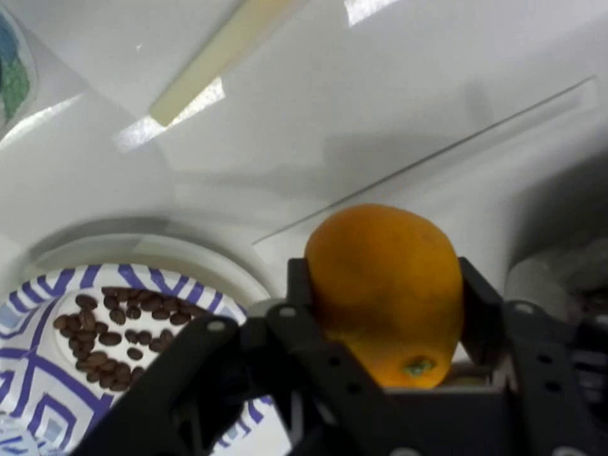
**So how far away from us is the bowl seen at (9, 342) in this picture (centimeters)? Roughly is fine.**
It's 23 cm away.

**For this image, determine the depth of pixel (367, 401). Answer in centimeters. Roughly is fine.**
The depth is 8 cm.

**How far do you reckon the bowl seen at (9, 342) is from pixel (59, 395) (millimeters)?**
~57 mm

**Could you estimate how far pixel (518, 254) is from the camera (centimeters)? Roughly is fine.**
Around 26 cm.

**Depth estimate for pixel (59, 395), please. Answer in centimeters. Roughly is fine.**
Estimated at 27 cm.

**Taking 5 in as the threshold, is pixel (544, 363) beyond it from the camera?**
No.

